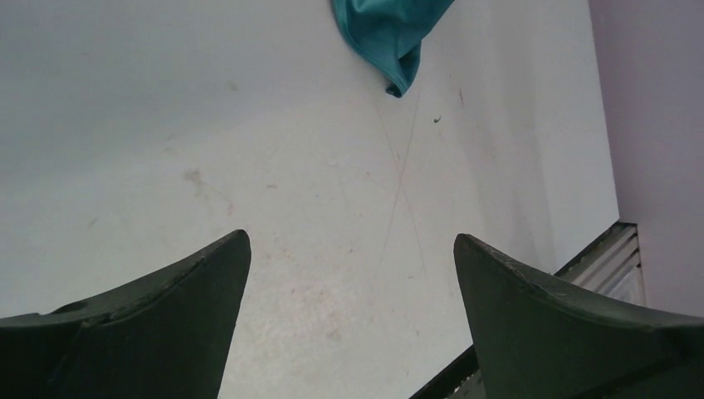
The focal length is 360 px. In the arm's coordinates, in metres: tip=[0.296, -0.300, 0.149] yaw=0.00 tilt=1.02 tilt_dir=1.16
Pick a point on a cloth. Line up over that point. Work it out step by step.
Cloth: pixel (384, 27)
Where the gripper would land: (251, 228)
Gap right in the image ≈ 0.111 m
Gap up in the image ≈ 0.171 m
Image right, in the arm's axes = (cos(yaw), sin(yaw)) = (cos(0.00), sin(0.00)) = (1.000, 0.000)
Image up, in the arm's axes = (-sin(yaw), cos(yaw)) = (0.000, 1.000)
Move = gap right * image right + gap up * image up = 0.111 * (1.000, 0.000) + 0.171 * (0.000, 1.000) = (0.111, 0.171) m
New position = tip + move = (0.296, -0.300) + (0.111, 0.171) = (0.407, -0.129) m
Length of the move = sqrt(0.111^2 + 0.171^2) = 0.204 m
Lined up before moving (within 0.02 m)? 0.204 >= 0.02, so no
